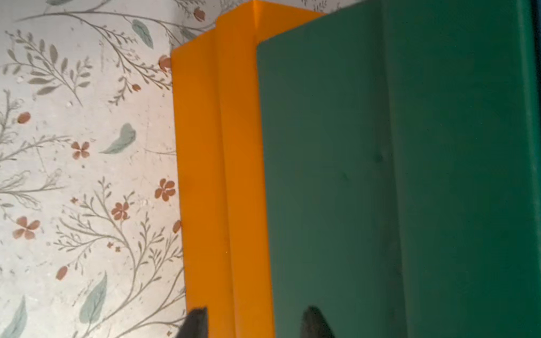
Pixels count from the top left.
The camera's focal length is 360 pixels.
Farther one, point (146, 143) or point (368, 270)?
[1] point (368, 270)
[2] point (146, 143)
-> 2
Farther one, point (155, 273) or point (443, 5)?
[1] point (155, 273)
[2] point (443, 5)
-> 1
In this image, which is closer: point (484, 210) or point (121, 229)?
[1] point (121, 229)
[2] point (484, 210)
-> 2
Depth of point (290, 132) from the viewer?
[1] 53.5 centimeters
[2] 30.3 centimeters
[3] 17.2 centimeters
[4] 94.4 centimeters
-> 3
